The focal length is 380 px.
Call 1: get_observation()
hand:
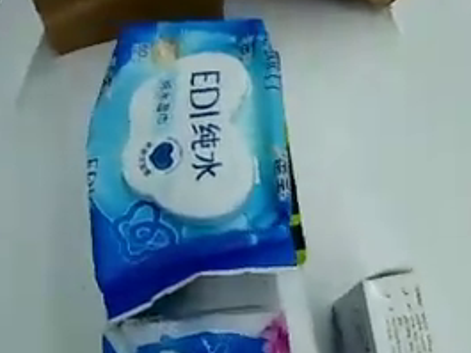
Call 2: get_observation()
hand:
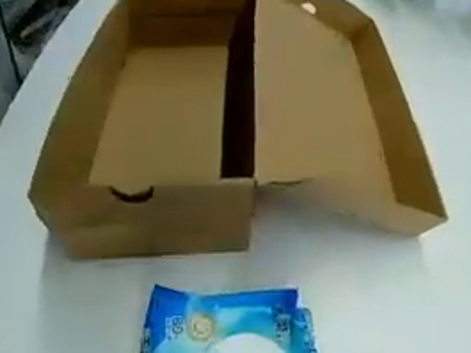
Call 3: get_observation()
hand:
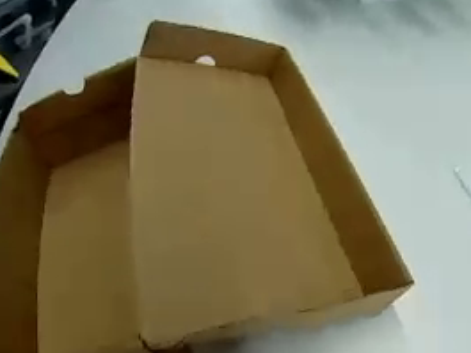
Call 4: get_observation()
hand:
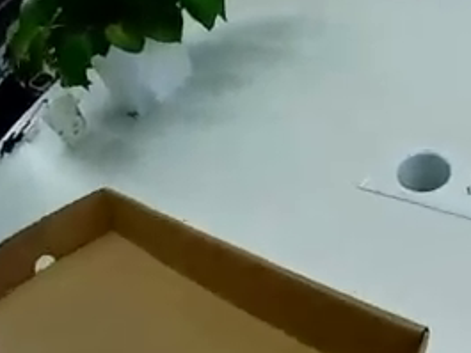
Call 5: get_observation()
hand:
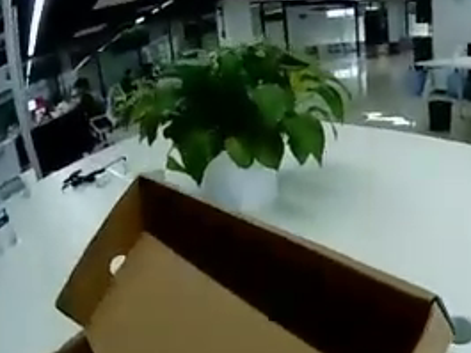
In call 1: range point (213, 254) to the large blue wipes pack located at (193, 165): 51 millimeters.
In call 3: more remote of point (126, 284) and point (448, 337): Point (126, 284).
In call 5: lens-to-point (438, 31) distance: 4647 millimeters.
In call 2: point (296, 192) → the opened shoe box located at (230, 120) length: 177 millimeters.
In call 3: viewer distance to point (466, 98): 368 millimeters.
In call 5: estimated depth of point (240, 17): 6151 millimeters.
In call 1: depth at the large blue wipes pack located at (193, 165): 196 millimeters.
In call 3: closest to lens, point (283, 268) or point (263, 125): Point (283, 268).
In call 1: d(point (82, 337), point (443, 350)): 213 millimeters.
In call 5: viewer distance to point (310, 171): 815 millimeters.
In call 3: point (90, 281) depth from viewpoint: 310 millimeters.
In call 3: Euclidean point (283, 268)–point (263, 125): 155 millimeters.
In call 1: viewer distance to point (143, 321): 161 millimeters.
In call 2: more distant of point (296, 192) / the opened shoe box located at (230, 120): The opened shoe box located at (230, 120).
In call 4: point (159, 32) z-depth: 472 millimeters.
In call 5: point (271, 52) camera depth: 593 millimeters.
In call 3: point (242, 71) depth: 407 millimeters.
